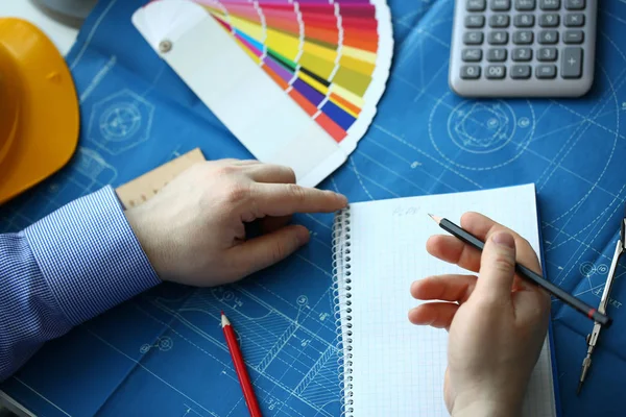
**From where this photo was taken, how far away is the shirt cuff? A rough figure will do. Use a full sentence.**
The camera is separated from the shirt cuff by 0.94 m.

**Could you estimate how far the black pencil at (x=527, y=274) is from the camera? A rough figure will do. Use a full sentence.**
Measured from the camera, the black pencil at (x=527, y=274) is 0.82 m away.

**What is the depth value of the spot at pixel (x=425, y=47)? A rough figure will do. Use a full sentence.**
The camera is separated from the spot at pixel (x=425, y=47) by 1.01 m.

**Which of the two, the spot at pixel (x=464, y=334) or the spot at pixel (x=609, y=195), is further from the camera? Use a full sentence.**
Depth comparison of the spot at pixel (x=464, y=334) and the spot at pixel (x=609, y=195): the farther is the spot at pixel (x=609, y=195).

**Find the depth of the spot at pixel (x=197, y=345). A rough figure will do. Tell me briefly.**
The spot at pixel (x=197, y=345) sits 0.95 m from the camera.

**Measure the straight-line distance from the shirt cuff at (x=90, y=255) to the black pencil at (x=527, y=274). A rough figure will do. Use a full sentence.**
Between the shirt cuff at (x=90, y=255) and the black pencil at (x=527, y=274), the distance is 0.37 m.

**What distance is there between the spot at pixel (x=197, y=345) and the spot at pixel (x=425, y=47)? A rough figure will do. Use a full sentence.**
The 3D distance between the spot at pixel (x=197, y=345) and the spot at pixel (x=425, y=47) comes to 0.34 m.

